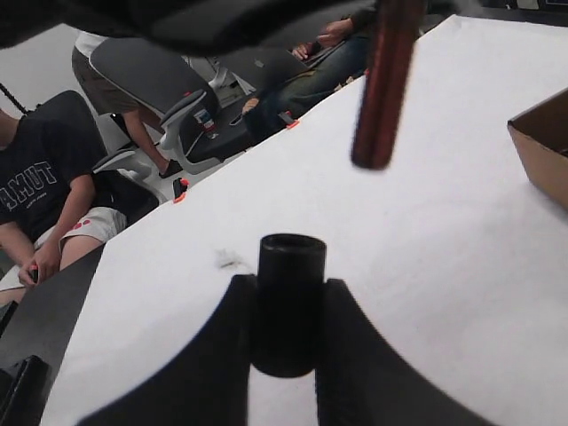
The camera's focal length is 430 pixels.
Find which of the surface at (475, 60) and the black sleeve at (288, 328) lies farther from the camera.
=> the surface at (475, 60)
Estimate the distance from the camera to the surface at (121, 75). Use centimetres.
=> about 185 cm
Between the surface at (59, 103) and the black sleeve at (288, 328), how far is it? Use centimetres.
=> about 182 cm
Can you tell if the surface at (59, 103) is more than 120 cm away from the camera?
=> yes
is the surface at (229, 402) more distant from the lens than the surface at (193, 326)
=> no
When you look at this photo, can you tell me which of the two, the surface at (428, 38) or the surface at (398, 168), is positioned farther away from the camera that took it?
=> the surface at (428, 38)
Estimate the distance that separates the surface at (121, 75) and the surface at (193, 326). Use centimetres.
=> about 171 cm
